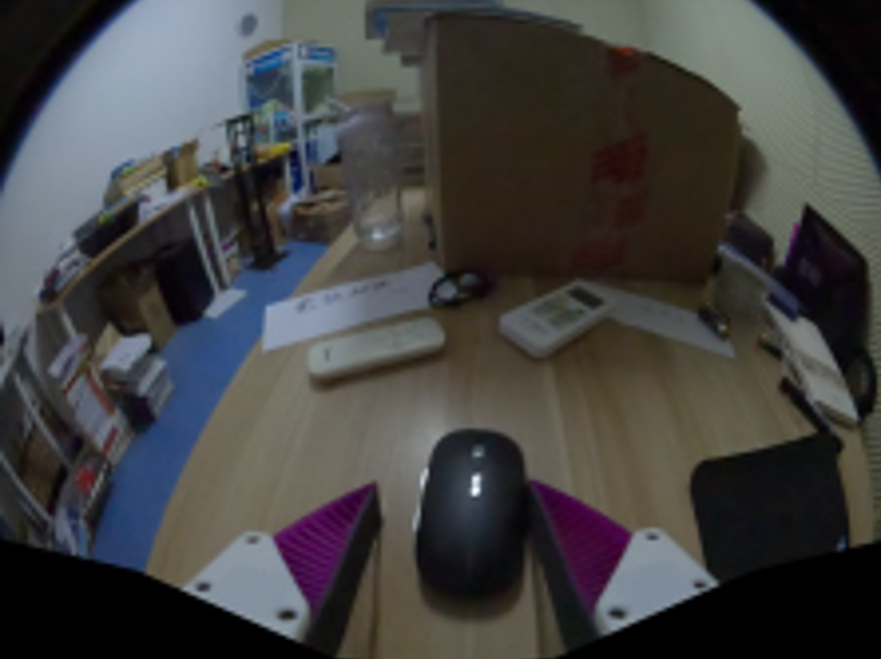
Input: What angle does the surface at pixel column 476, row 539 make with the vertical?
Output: 72 degrees
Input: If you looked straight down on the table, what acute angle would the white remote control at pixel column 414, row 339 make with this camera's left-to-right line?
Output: 19 degrees
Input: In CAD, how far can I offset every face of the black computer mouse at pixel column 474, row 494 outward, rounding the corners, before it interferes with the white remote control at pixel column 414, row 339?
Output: 11.8 centimetres
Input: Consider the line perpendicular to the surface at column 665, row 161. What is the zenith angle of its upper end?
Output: 89 degrees
